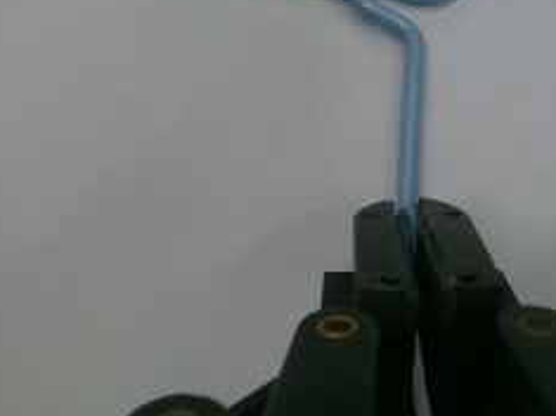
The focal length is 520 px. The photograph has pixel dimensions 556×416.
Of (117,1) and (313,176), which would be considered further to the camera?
(117,1)

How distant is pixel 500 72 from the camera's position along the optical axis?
0.374 feet

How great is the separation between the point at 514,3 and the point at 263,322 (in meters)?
0.096

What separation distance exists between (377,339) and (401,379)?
0.013 metres

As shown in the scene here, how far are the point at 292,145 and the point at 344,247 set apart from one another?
27 millimetres

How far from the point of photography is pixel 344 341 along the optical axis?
0.065 m

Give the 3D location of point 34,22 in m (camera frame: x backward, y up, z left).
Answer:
(-0.147, 0.049, 0.064)

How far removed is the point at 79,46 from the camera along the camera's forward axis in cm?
14.2

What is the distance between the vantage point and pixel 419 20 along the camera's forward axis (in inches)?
4.80

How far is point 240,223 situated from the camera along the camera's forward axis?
12.0 centimetres

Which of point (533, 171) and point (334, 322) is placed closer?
point (334, 322)

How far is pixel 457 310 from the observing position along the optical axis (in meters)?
0.069

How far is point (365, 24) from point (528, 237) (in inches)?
2.53

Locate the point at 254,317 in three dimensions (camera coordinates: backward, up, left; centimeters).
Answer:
(-11.4, -2.4, 0.5)

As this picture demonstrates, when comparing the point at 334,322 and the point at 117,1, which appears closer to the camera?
the point at 334,322

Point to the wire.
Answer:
[410, 83]

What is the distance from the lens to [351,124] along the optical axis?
0.119 m

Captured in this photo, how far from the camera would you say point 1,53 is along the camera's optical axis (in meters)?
0.147
